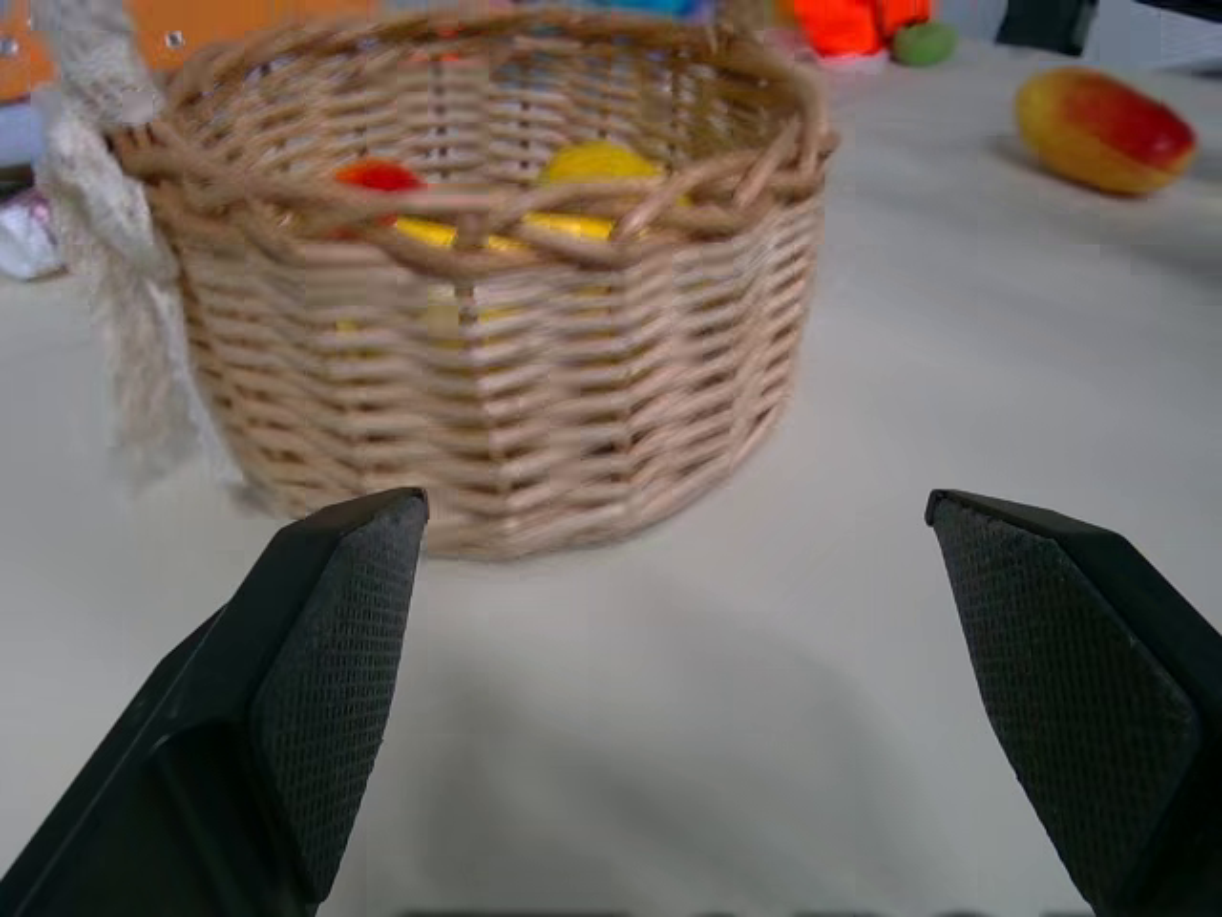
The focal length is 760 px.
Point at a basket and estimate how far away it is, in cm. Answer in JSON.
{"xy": [497, 383], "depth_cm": 16.7}
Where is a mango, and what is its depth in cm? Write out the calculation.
Pixel: (1108, 128)
Endpoints: (1016, 97), (1185, 169)
Span in the image = √((1185 − 1016)² + (169 − 97)²) = 184 px
Actual span ≈ 10.2 cm
Distance = focal length × actual span ÷ span in the image = 760 × 10.2 ÷ 184 = 42.1 cm
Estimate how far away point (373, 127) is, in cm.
28.9
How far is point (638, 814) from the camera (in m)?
0.148
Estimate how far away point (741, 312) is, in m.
0.187
